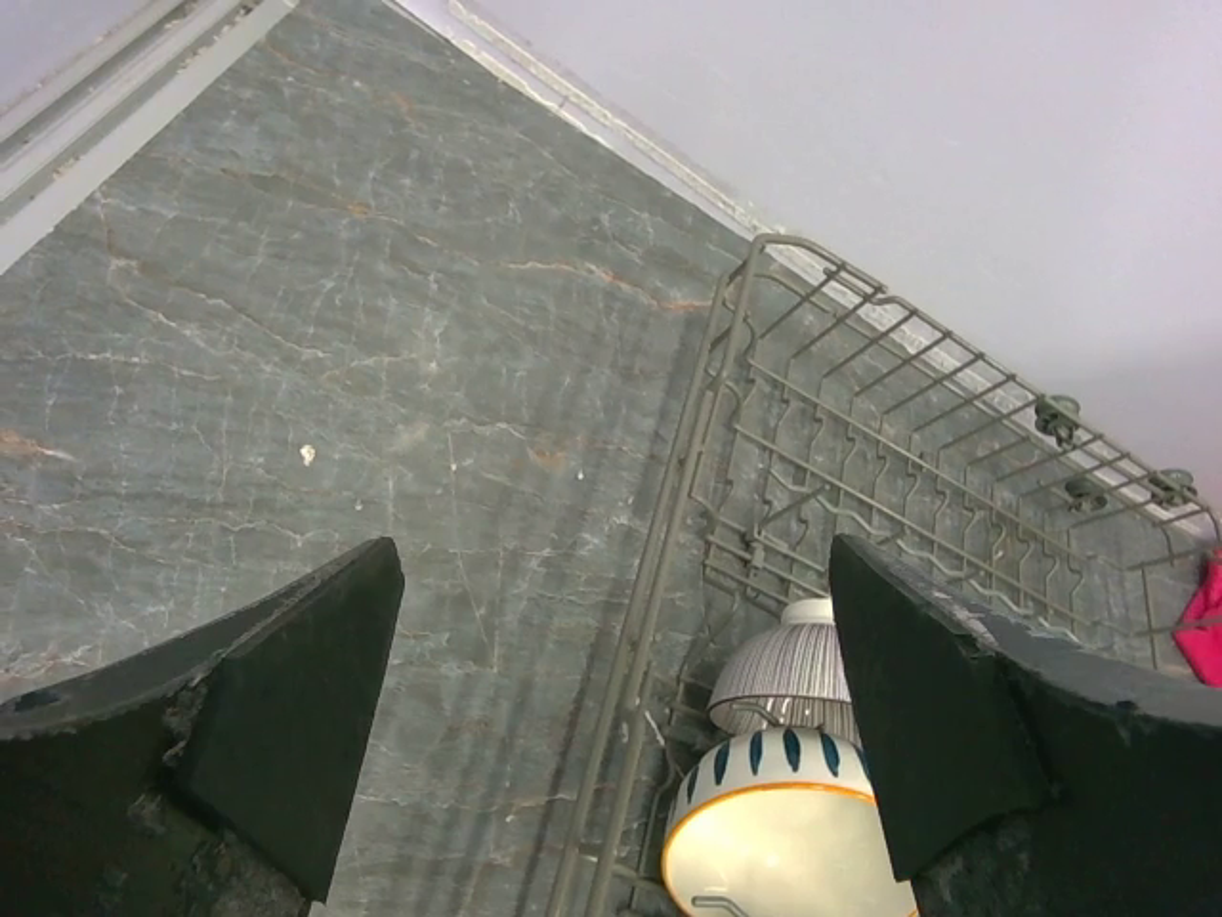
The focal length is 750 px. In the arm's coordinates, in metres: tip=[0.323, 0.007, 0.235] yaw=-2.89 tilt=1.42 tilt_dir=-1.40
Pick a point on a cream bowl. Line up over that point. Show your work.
Cream bowl: at (774, 830)
Where the gripper would land: (379, 729)
Gap right in the picture ≈ 0.158 m
Gap up in the picture ≈ -0.041 m
Picture right, in the arm's axes = (cos(yaw), sin(yaw)) = (cos(-2.89), sin(-2.89)) = (-0.969, -0.249)
Picture up, in the arm's axes = (-sin(yaw), cos(yaw)) = (0.249, -0.969)
Move = gap right × picture right + gap up × picture up = 0.158 × (-0.969, -0.249) + (-0.041) × (0.249, -0.969) = (-0.163, 0.000) m
Target = tip + move = (0.323, 0.007) + (-0.163, 0.000) = (0.160, 0.007) m
Distance to move = √((-0.163)² + 0.000²) = 0.163 m
Lined up already (within 0.02 m)? 0.163 ≥ 0.02, so no
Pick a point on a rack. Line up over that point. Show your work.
Rack: at (837, 415)
Where the gripper would land: (379, 729)
Gap right in the picture ≈ 0.291 m
Gap up in the picture ≈ 0.236 m
Picture right, in the arm's axes = (cos(yaw), sin(yaw)) = (cos(-2.89), sin(-2.89)) = (-0.969, -0.249)
Picture up, in the arm's axes = (-sin(yaw), cos(yaw)) = (0.249, -0.969)
Move = gap right × picture right + gap up × picture up = 0.291 × (-0.969, -0.249) + 0.236 × (0.249, -0.969) = (-0.223, -0.301) m
Target = tip + move = (0.323, 0.007) + (-0.223, -0.301) = (0.100, -0.294) m
Distance to move = √((-0.223)² + (-0.301)²) = 0.375 m
Lined up already (within 0.02 m)? 0.375 ≥ 0.02, so no
